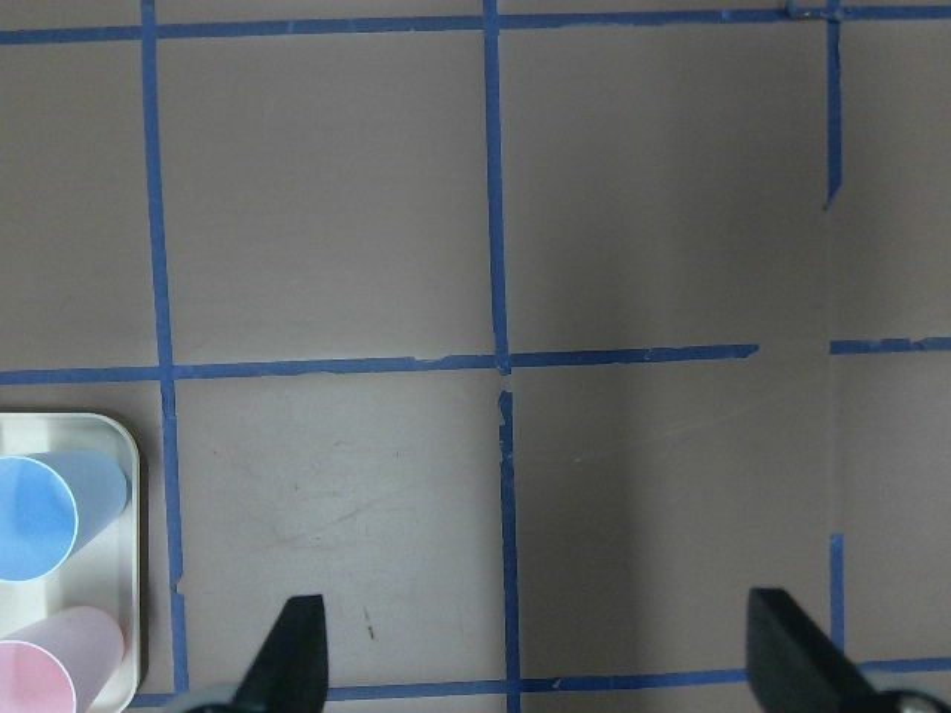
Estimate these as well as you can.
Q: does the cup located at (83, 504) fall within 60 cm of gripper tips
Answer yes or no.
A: Yes
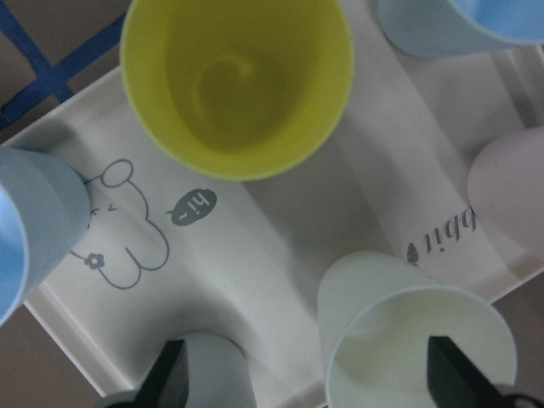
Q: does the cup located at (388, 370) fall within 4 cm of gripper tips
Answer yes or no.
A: No
